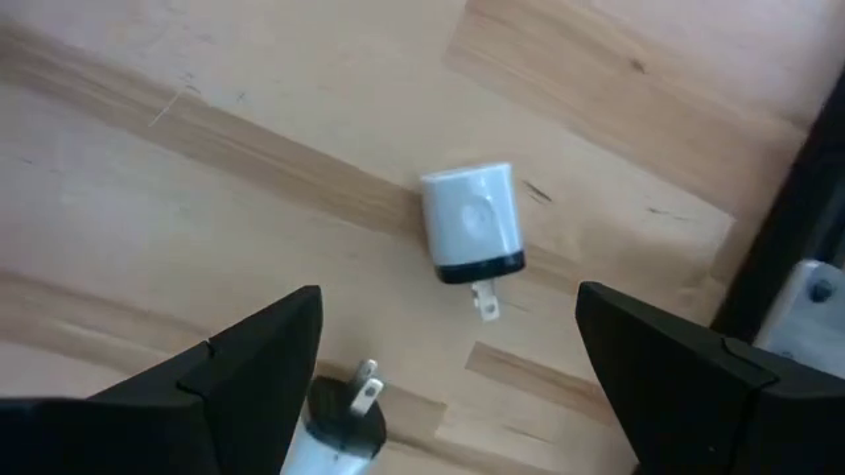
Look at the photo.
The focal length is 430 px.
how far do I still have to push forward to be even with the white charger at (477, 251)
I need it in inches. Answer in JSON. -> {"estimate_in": 1.4}
